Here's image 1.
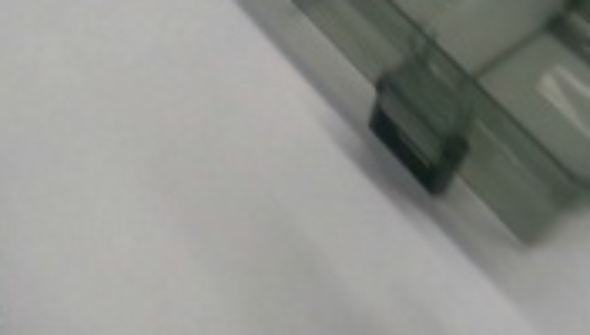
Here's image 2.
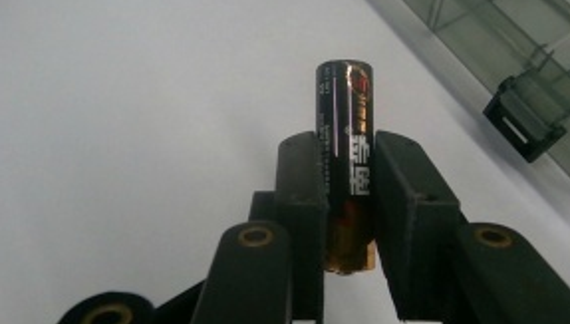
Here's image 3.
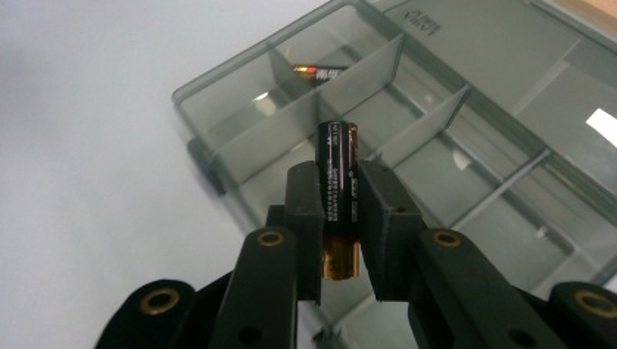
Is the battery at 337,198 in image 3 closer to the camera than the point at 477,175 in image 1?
Yes.

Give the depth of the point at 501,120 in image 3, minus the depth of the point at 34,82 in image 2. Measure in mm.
-47 millimeters.

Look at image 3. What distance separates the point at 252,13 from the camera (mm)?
257 millimeters.

